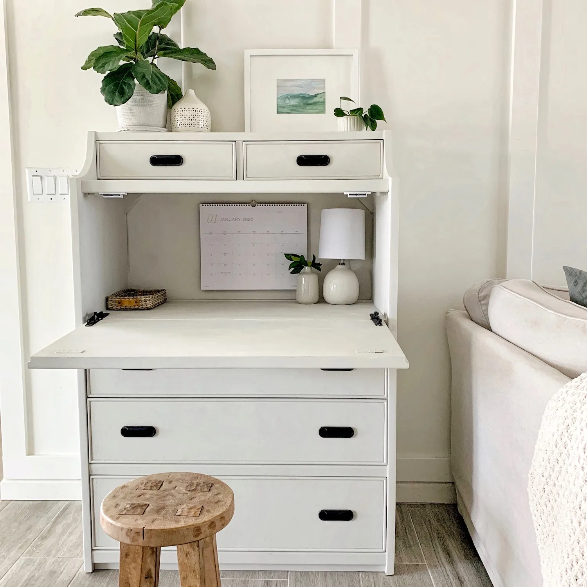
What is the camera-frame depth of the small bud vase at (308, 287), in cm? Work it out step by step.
Opposite edges: (307, 266), (307, 304)
Physical size across the line of sight ≈ 14.3 cm
Size in pixels = 304 - 266 = 38 px
Focal length ≈ 550 px
Depth = focal length * physical size / size in pixels = 550 * 14.3 / 38 = 207.0 cm
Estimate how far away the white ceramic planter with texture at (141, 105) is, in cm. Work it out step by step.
Opposite edges: (115, 107), (167, 107)
Physical size across the line of sight ≈ 17.7 cm
Size in pixels = 167 - 115 = 52 px
Depth = focal length * physical size / size in pixels = 550 * 17.7 / 52 = 187.2 cm
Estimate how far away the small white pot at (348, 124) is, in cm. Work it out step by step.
Opposite edges: (337, 125), (364, 123)
Physical size across the line of sight ≈ 9.4 cm
Size in pixels = sqrt((364 - 337)^2 + (125 - 123)^2) = 27 px
Depth = focal length * physical size / size in pixels = 550 * 9.4 / 27 = 191.5 cm
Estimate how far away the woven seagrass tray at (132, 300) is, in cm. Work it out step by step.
Opposite edges: (105, 299), (167, 299)
Physical size across the line of sight ≈ 21.6 cm
Size in pixels = 167 - 105 = 62 px
Depth = focal length * physical size / size in pixels = 550 * 21.6 / 62 = 191.6 cm
